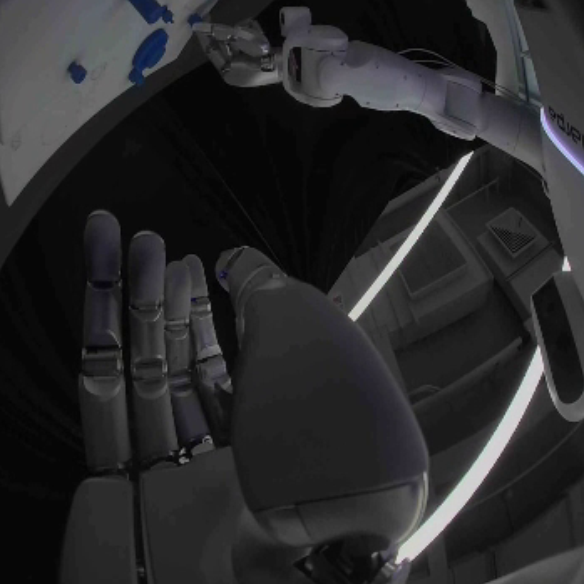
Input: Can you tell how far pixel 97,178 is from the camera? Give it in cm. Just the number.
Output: 29.7
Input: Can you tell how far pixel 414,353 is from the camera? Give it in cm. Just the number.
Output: 209.0
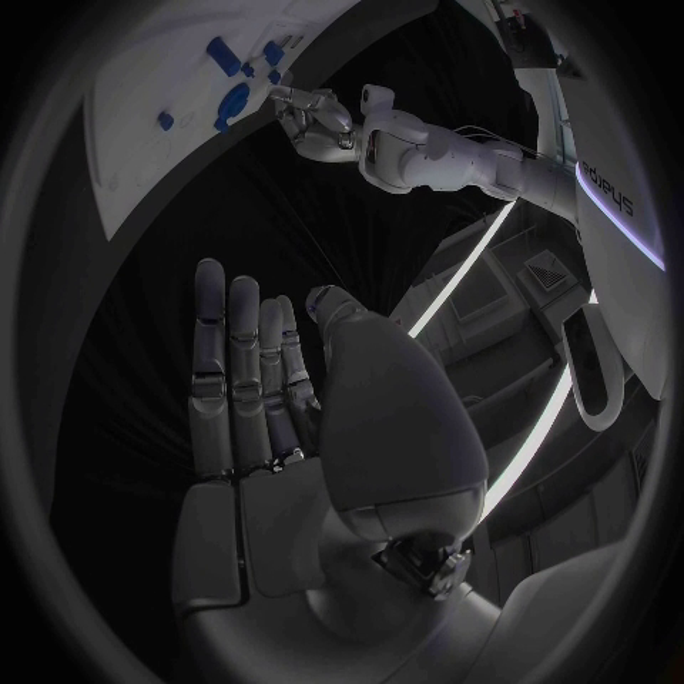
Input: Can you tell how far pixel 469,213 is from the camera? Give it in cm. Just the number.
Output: 103.5
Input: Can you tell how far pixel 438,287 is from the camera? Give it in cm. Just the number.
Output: 231.2
